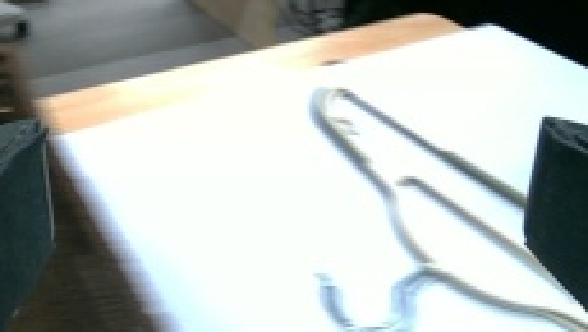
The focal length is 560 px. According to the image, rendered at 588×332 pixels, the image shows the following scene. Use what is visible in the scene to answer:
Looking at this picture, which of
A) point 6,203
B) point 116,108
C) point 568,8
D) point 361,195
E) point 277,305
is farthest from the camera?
point 568,8

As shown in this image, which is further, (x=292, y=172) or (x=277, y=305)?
(x=292, y=172)

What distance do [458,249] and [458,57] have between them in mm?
320

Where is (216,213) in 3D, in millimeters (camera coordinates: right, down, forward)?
(-58, 34, 407)

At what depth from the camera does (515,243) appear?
0.419 metres

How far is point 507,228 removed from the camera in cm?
43.8

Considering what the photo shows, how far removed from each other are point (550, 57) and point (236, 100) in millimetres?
403

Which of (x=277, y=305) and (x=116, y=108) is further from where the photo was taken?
(x=116, y=108)

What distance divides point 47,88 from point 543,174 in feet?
5.466

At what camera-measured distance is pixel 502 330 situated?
363 millimetres

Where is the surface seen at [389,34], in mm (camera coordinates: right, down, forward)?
(124, -174, 736)

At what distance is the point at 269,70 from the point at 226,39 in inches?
54.49

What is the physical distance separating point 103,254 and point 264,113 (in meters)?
0.321

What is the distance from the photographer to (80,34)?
1.848 meters

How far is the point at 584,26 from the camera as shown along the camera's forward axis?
114.7cm

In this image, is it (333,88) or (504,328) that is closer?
(504,328)

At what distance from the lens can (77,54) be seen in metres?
1.730

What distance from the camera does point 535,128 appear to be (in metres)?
0.557

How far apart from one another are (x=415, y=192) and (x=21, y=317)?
0.298m

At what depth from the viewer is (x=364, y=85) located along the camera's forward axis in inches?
22.94

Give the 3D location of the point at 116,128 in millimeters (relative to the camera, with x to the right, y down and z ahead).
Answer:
(-155, -32, 469)

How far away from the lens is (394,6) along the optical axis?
162.6 centimetres

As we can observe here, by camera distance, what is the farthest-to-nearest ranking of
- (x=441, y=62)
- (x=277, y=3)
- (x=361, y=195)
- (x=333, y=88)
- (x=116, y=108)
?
(x=277, y=3) > (x=441, y=62) > (x=333, y=88) > (x=116, y=108) > (x=361, y=195)
